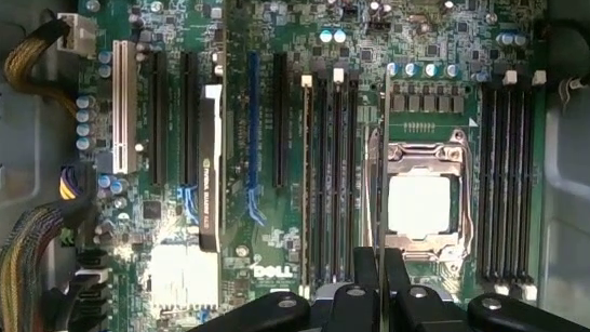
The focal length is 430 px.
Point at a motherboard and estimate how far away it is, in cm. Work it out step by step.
Pixel: (267, 133)
Edge pixels: (99, 175), (542, 170)
Apparent size = sqrt((542 - 99)**2 + (175 - 170)**2) = 443 px
Actual size ~ 30.6 cm
Distance = focal length * actual size / apparent size = 430 * 30.6 / 443 = 29.7 cm
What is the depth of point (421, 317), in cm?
9.6
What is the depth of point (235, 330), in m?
0.088
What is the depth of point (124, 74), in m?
0.270
